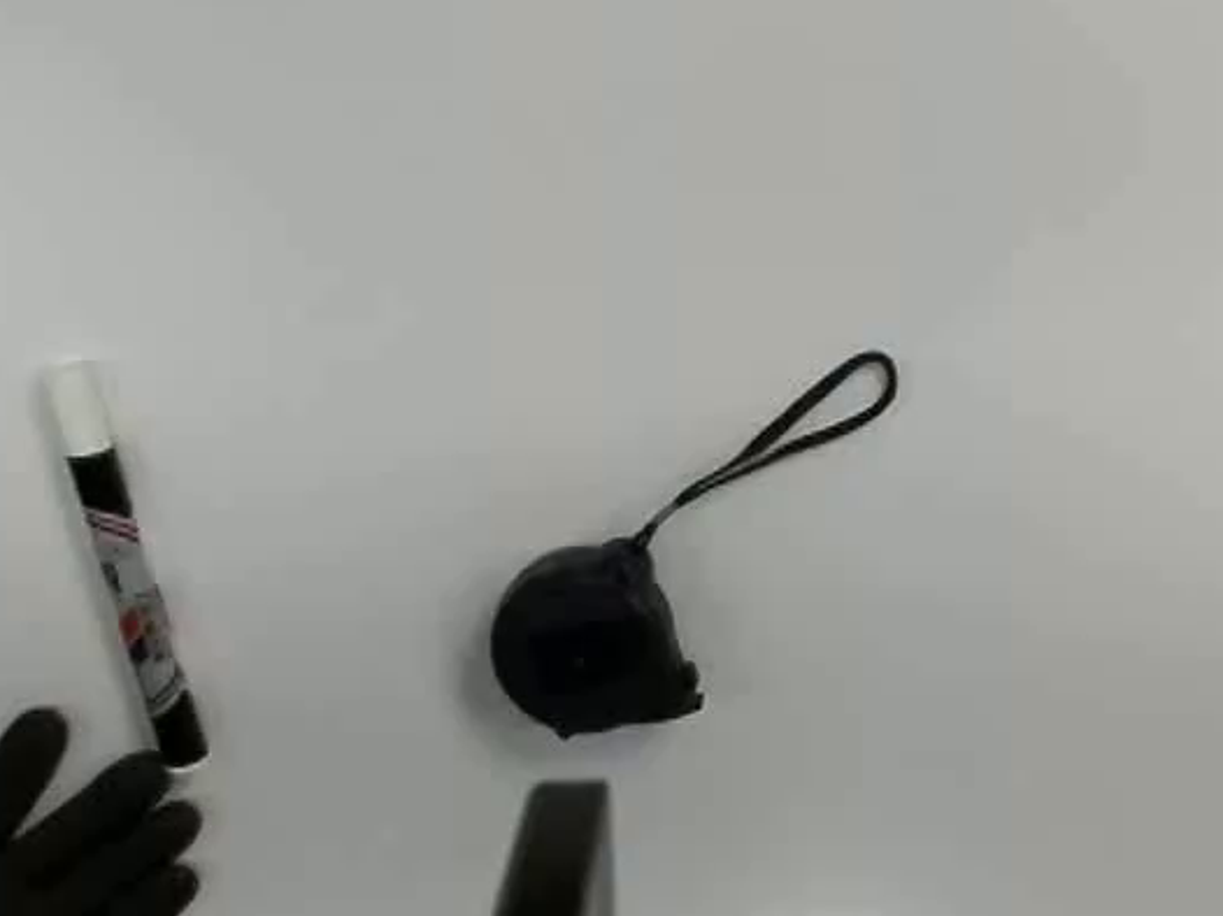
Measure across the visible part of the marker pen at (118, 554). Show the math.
Actual span ~ 14.5 cm
Edge pixels: (61, 363), (182, 769)
Span in the image = sqrt((182 - 61)**2 + (769 - 363)**2) = 424 px
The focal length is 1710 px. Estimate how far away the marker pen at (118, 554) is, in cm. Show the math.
Distance = focal length * actual span / span in the image = 1710 * 14.5 / 424 = 58.5 cm
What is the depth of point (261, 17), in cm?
51.0
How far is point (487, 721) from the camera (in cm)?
61.1
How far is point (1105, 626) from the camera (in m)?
0.604
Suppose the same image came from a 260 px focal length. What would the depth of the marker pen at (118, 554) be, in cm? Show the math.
Distance = focal length * actual span / span in the image = 260 * 14.5 / 424 = 8.9 cm
